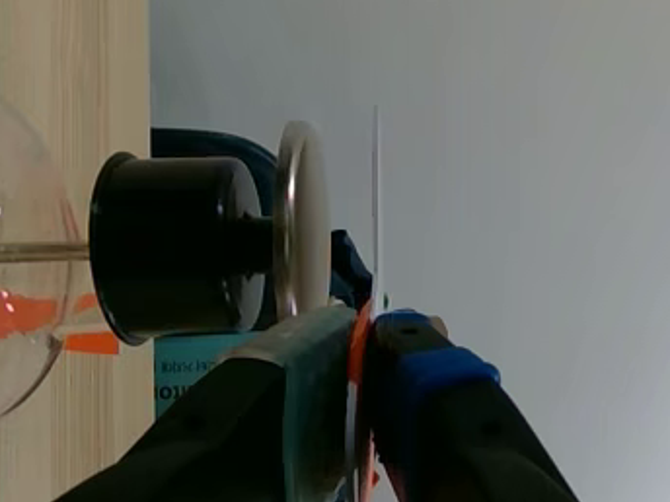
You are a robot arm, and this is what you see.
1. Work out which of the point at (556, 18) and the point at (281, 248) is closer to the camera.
the point at (281, 248)
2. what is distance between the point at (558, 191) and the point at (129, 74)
61.2 cm
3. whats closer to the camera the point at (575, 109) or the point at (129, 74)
the point at (129, 74)
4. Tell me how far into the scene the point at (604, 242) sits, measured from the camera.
100.2 cm
